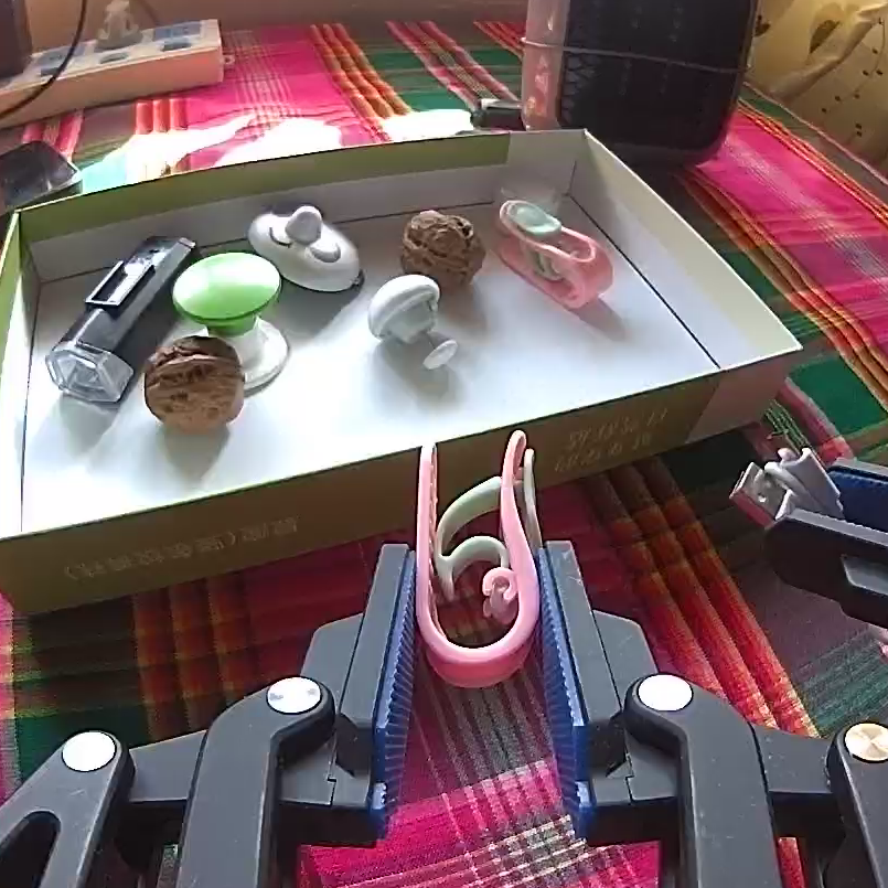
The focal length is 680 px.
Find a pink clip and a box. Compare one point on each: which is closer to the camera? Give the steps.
Pink clip: at (562, 259), depth ≈ 24.0 cm
Box: at (305, 444), depth ≈ 19.4 cm
Compare the depths: 19.4 < 24.0
Closer to the camera: box
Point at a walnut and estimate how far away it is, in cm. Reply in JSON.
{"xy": [194, 384], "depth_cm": 17.7}
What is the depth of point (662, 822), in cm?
6.5
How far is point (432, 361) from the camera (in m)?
0.21
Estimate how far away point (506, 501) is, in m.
0.12
